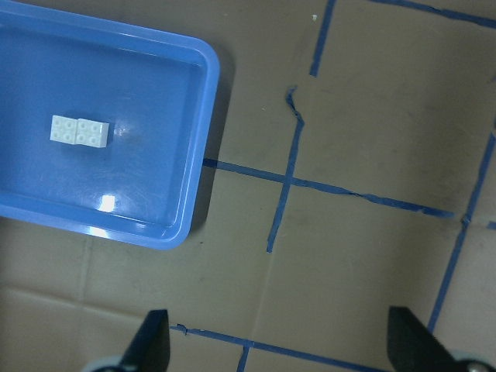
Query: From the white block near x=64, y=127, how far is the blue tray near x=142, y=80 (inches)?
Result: 4.5 in
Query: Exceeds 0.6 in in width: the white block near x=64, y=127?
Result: yes
